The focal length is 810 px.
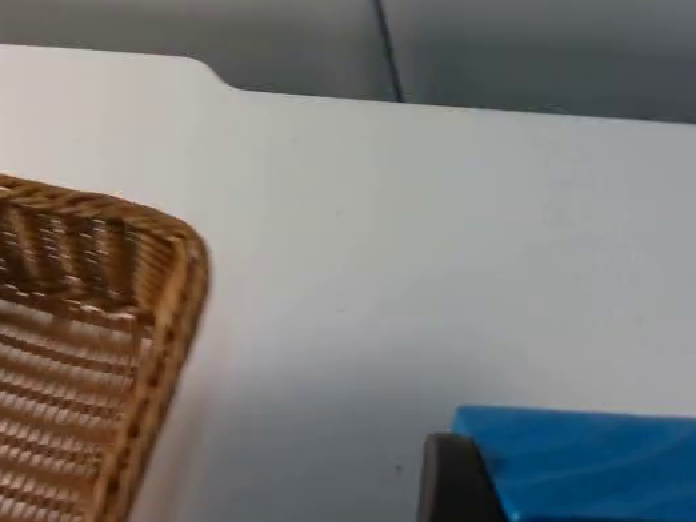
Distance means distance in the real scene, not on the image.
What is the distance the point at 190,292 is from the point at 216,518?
0.418 ft

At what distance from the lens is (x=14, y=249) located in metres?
0.511

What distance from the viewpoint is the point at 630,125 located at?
0.554 m

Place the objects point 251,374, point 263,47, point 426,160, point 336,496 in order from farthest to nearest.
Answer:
point 263,47, point 426,160, point 251,374, point 336,496

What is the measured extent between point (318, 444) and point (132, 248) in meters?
0.157

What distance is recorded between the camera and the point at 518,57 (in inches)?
24.45

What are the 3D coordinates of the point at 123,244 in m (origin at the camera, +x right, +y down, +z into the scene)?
(-0.132, -0.010, 0.477)

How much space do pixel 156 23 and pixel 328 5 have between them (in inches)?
6.80

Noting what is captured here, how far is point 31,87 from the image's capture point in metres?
0.679

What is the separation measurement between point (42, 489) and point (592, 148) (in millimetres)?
404

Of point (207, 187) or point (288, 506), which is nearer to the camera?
point (288, 506)

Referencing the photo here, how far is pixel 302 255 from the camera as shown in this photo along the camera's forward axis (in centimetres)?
53.8

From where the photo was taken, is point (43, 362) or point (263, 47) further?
point (263, 47)

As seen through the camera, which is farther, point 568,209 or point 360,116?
point 360,116

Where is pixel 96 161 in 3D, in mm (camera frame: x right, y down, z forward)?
(-191, -75, 618)

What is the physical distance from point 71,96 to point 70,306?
0.709 ft

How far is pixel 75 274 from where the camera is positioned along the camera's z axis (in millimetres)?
516

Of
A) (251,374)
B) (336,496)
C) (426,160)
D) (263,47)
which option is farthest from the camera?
(263,47)

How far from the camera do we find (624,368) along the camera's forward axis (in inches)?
18.07

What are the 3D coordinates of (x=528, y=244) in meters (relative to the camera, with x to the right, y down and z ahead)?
(0.114, -0.010, 0.514)

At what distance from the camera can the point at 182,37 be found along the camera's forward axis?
720 mm

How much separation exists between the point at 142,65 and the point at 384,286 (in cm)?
30.4

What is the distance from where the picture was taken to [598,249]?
0.504 metres
